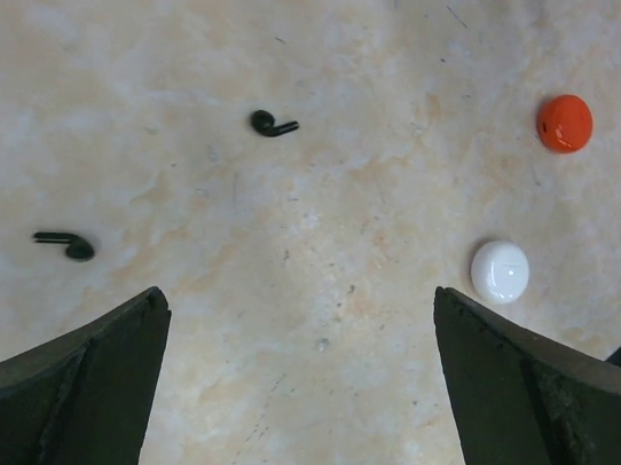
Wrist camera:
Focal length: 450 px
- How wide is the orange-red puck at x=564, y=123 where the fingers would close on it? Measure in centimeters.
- roughly 4.8 cm
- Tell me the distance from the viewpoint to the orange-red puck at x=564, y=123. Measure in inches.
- roughly 14.4 in
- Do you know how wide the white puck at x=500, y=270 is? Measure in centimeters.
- roughly 4.6 cm
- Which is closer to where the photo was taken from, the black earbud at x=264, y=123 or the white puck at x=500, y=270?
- the black earbud
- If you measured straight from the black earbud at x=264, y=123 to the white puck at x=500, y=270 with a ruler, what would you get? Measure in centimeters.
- roughly 20.6 cm
